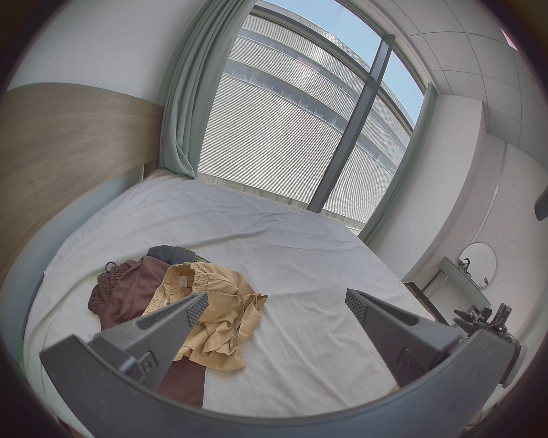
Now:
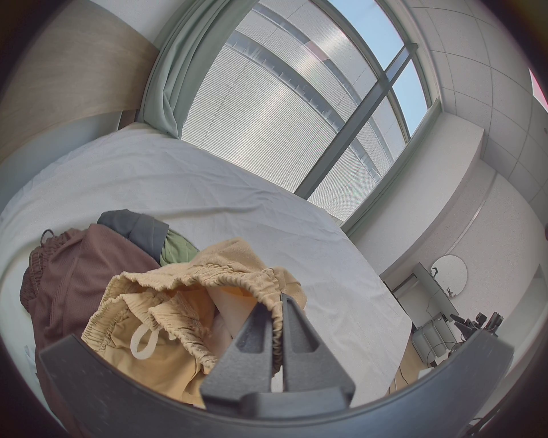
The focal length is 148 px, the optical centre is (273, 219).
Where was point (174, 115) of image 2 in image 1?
[188, 159]
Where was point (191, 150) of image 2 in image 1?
[207, 187]
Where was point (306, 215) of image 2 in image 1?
[316, 228]
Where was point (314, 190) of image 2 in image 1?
[325, 202]
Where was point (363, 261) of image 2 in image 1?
[379, 265]
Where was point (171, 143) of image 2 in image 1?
[190, 185]
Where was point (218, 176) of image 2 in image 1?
[232, 207]
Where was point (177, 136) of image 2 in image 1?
[195, 177]
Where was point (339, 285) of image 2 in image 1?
[344, 290]
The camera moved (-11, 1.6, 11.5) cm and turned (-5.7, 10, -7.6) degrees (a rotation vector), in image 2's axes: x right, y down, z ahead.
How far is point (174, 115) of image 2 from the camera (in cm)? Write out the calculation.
In image 1: (188, 159)
Lens distortion: too large to triangulate
Depth ≈ 69.8 cm
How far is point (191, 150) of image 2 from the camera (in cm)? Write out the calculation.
In image 1: (207, 187)
Lens distortion: too large to triangulate
Depth ≈ 78.5 cm
